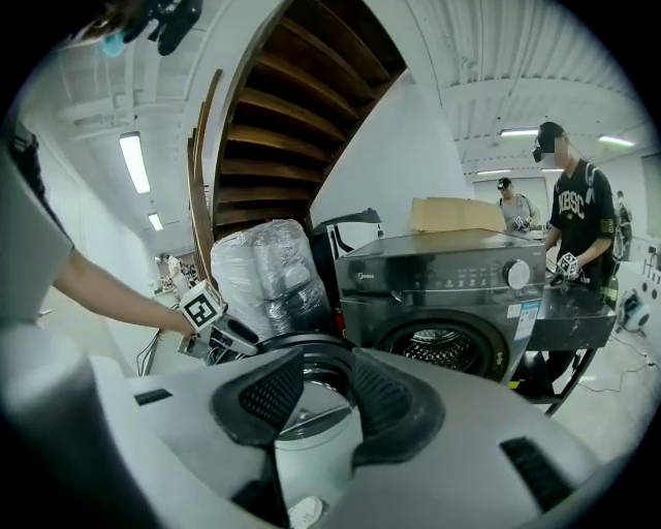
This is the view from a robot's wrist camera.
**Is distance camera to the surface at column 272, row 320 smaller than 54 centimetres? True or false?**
False

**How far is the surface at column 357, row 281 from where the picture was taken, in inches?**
17.7 inches from the camera.

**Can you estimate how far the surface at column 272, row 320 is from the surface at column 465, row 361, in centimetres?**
It's about 94.1 centimetres.

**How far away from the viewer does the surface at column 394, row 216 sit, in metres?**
Somewhere near 1.429 metres.

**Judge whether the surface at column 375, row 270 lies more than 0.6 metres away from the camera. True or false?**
False

